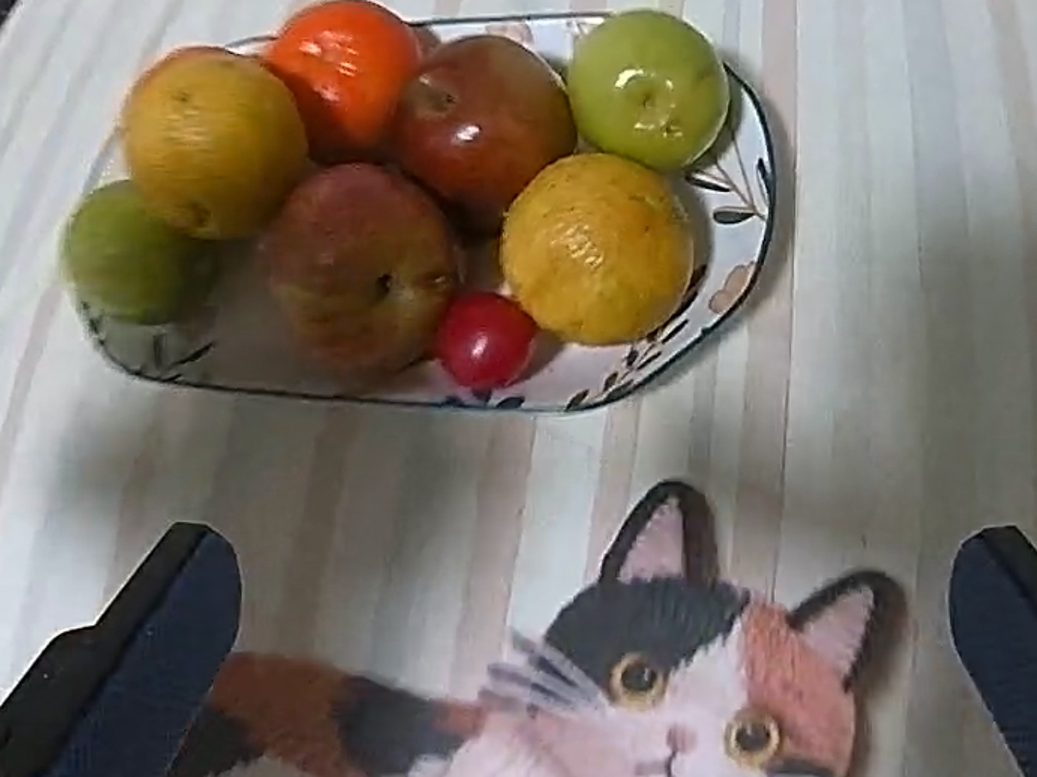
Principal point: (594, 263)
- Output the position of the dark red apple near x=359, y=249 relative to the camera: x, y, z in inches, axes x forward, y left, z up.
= (10.5, 2.7, 0.3)
